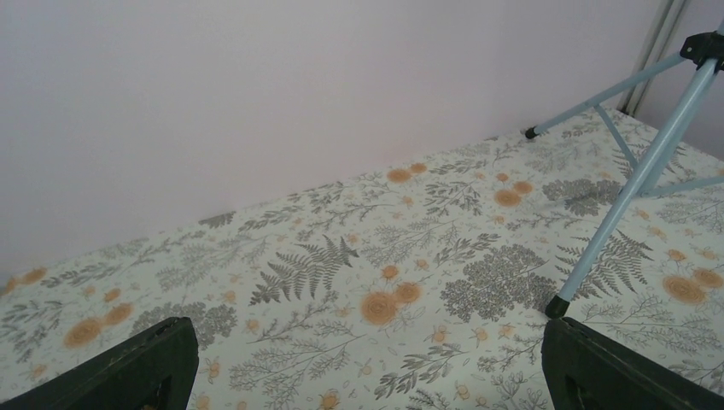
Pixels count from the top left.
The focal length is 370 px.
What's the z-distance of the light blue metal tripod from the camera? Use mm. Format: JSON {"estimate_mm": 368}
